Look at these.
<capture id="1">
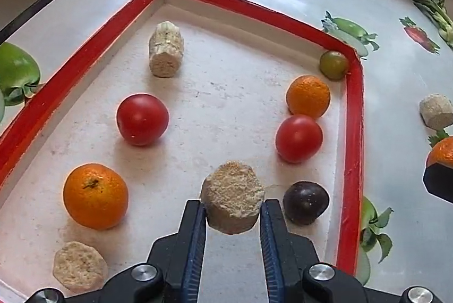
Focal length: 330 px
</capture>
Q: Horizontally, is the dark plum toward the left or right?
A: right
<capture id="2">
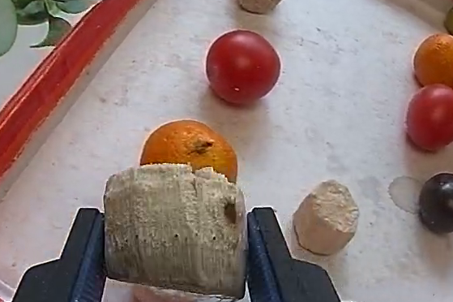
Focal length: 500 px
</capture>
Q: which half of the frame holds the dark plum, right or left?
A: right
